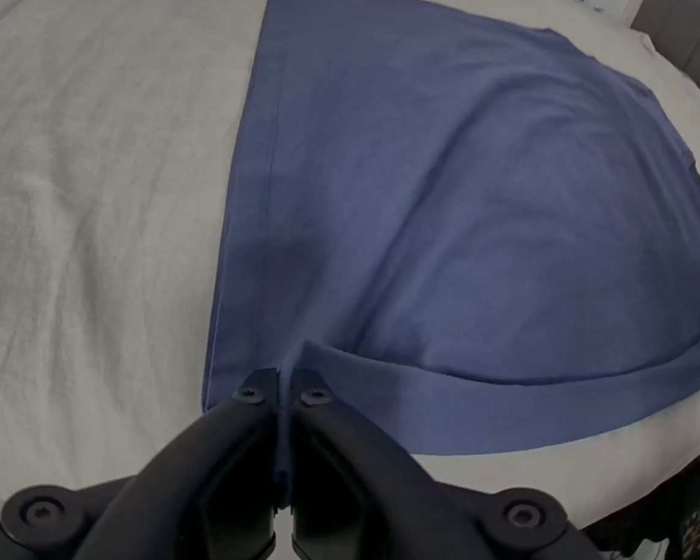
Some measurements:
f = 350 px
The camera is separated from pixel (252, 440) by 8 centimeters.
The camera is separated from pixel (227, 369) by 14 centimeters.
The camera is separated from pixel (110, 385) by 13 centimeters.
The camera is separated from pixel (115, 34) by 22 centimeters.
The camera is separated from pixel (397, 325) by 17 centimeters.
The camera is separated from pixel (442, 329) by 18 centimeters.
